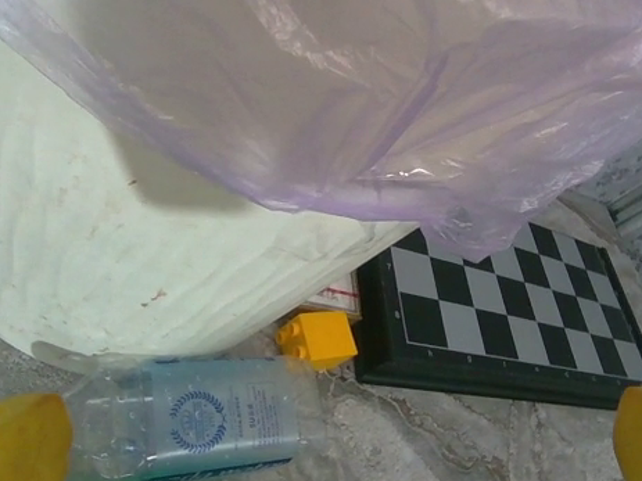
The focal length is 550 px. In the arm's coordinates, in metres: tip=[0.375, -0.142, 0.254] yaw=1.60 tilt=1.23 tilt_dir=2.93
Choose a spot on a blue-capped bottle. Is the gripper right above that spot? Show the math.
Blue-capped bottle: at (160, 423)
Spot straight below the gripper: below the image
Gap right in the image ~ 0.019 m
Gap up in the image ~ 0.055 m
Image right, in the arm's axes = (cos(yaw), sin(yaw)) = (cos(1.60), sin(1.60)) = (-0.029, 1.000)
Image up, in the arm's axes = (-sin(yaw), cos(yaw)) = (-1.000, -0.029)
Move = gap right * image right + gap up * image up = 0.019 * (-0.029, 1.000) + 0.055 * (-1.000, -0.029) = (-0.056, 0.017) m
New position = tip + move = (0.375, -0.142) + (-0.056, 0.017) = (0.319, -0.125) m
Distance to move = sqrt((-0.056)**2 + 0.017**2) = 0.059 m
Lined up (within 0.02 m)? 0.059 >= 0.02, so no
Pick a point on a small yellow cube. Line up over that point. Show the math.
Small yellow cube: at (316, 337)
Spot straight below the gripper: below the image
Gap right in the image ~ 0.114 m
Gap up in the image ~ 0.138 m
Image right, in the arm's axes = (cos(yaw), sin(yaw)) = (cos(1.60), sin(1.60)) = (-0.029, 1.000)
Image up, in the arm's axes = (-sin(yaw), cos(yaw)) = (-1.000, -0.029)
Move = gap right * image right + gap up * image up = 0.114 * (-0.029, 1.000) + 0.138 * (-1.000, -0.029) = (-0.141, 0.110) m
New position = tip + move = (0.375, -0.142) + (-0.141, 0.110) = (0.234, -0.032) m
Distance to move = sqrt((-0.141)**2 + 0.110**2) = 0.179 m
Lined up to begin with (within 0.02 m)? 0.179 >= 0.02, so no
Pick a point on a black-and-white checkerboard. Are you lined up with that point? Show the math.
Black-and-white checkerboard: at (533, 320)
Spot straight below the gripper: below the image
Gap right in the image ~ 0.328 m
Gap up in the image ~ 0.212 m
Image right, in the arm's axes = (cos(yaw), sin(yaw)) = (cos(1.60), sin(1.60)) = (-0.029, 1.000)
Image up, in the arm's axes = (-sin(yaw), cos(yaw)) = (-1.000, -0.029)
Move = gap right * image right + gap up * image up = 0.328 * (-0.029, 1.000) + 0.212 * (-1.000, -0.029) = (-0.222, 0.322) m
New position = tip + move = (0.375, -0.142) + (-0.222, 0.322) = (0.153, 0.180) m
Distance to move = sqrt((-0.222)**2 + 0.322**2) = 0.391 m
Lined up (within 0.02 m)? 0.391 >= 0.02, so no
